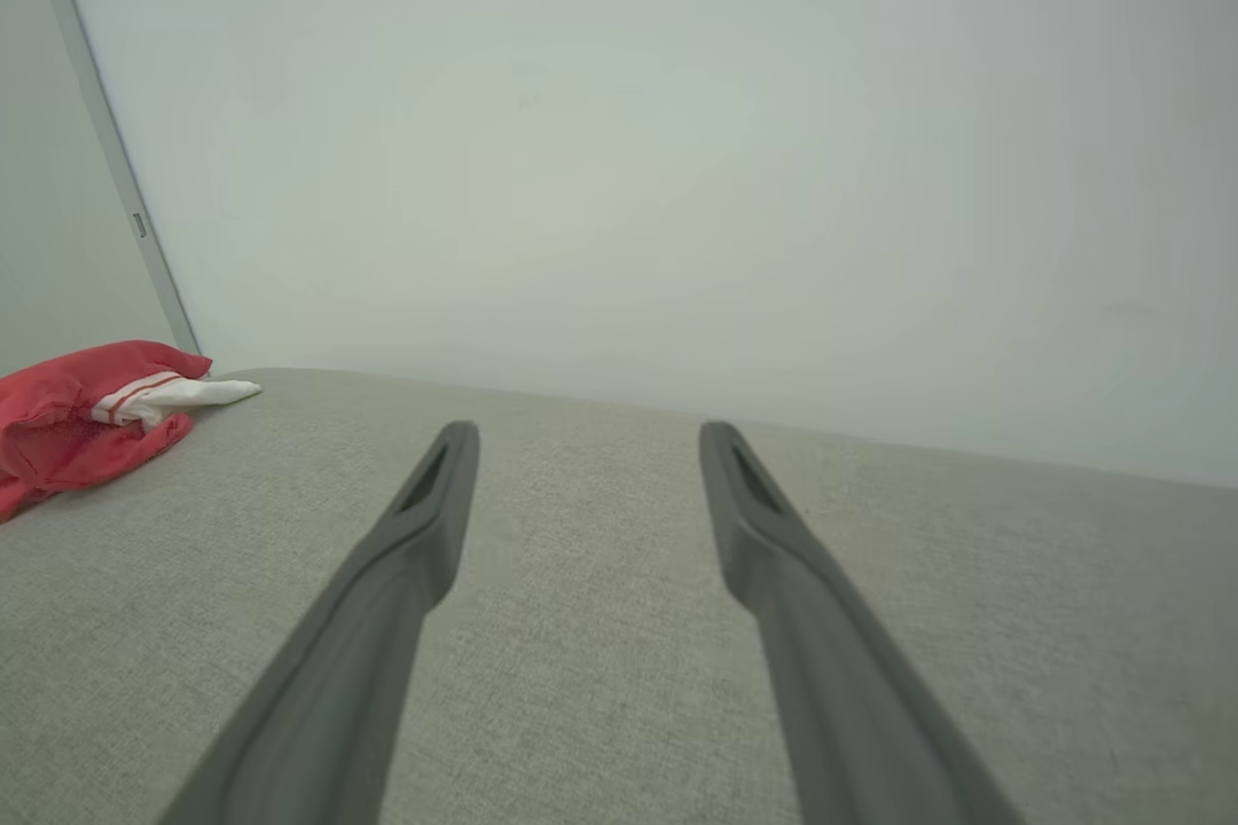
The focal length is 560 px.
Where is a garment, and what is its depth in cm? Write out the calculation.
Pixel: (59, 424)
Edges: (54, 358), (100, 484)
Size in the image = √((100 − 54)² + (484 − 358)²) = 134 px
Actual size ≈ 9.6 cm
Depth = focal length × actual size ÷ size in the image = 560 × 9.6 ÷ 134 = 40.1 cm
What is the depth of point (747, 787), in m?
0.191
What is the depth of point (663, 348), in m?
0.619
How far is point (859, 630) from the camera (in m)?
0.066
